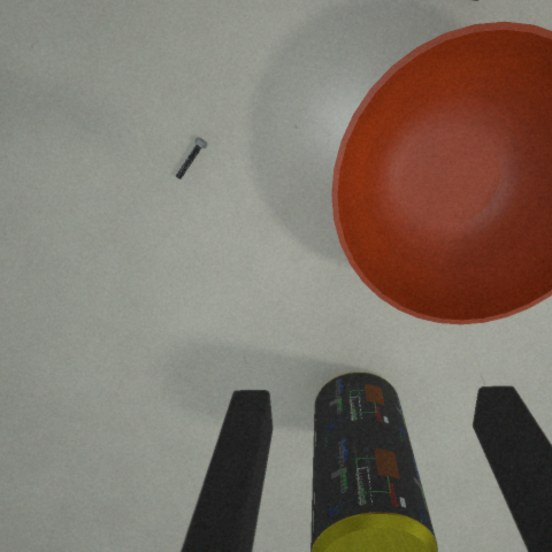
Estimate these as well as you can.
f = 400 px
Q: At what distance from the camera does the bolt appear in millimetres? Leave out the unit.
A: 238
Q: State the distance between the gripper fingertips and the point at column 422, row 121. Give it in millimetres. Leave out the unit.
A: 185
Q: With a tolerance of 50mm, is the gripper pointed at the can? Return a boolean.
A: false
Q: How far does the TCP still need to travel forward to reach the level of the bowl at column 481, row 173 in millimetres? Leave out the unit.
A: 171
Q: From what the wrist cam shows, up or down to be dead-on the bolt?
A: up
Q: In gripper coordinates, how is the point at column 185, row 493 offset from the fingertips in millimetres?
A: 136 to the left; 242 down; 169 forward
Q: Guess how far the can is from the lens. Give it in millimetres. Leave out the unit.
A: 218
Q: The bowl: left or right of the hand?
A: right
